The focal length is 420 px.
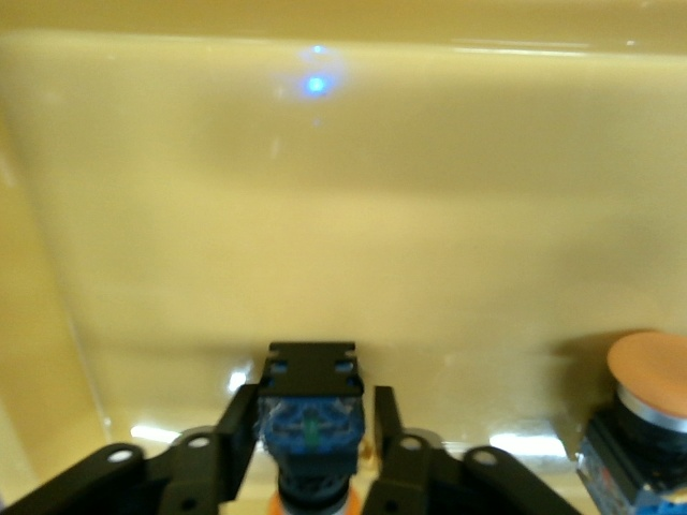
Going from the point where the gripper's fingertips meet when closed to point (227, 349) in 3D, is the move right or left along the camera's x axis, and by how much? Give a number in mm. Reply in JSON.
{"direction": "left", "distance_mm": 35}

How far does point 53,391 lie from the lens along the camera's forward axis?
0.484ft

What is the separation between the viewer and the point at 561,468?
0.194 meters

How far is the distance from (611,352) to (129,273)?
0.180 meters

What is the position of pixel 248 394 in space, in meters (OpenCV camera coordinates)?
(-0.035, 0.048, 0.149)

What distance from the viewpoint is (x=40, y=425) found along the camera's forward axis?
145 millimetres

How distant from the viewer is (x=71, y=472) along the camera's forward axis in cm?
10.3

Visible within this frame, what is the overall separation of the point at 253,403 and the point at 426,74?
0.124 m

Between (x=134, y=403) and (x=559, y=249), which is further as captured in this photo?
(x=134, y=403)

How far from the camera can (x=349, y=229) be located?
13.9 centimetres

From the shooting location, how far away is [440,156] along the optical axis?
129mm

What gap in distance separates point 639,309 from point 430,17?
0.427 feet

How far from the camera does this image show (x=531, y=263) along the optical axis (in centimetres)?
14.6

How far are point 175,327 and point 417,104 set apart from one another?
11.5 cm

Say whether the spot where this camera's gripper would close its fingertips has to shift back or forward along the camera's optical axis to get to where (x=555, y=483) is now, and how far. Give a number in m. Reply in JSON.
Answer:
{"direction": "forward", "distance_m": 0.035}

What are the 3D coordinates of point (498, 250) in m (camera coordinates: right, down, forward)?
(0.053, -0.003, 0.144)

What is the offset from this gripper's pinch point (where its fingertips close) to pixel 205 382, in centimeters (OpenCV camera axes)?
(-4.6, -1.0, 0.3)

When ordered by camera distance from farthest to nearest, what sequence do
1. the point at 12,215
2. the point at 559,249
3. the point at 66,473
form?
1. the point at 559,249
2. the point at 12,215
3. the point at 66,473

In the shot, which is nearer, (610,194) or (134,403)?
(610,194)

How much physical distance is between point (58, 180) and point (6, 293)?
1.50 inches

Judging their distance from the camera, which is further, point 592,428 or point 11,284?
point 592,428

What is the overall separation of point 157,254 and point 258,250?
0.034 metres

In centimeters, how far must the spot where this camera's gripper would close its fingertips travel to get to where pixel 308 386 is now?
3.2

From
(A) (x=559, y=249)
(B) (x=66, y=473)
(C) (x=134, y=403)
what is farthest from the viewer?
(C) (x=134, y=403)

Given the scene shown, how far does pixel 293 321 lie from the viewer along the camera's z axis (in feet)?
0.506

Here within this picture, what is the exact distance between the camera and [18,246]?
0.416ft

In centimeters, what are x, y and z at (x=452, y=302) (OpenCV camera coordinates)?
(3.9, 1.6, 15.3)
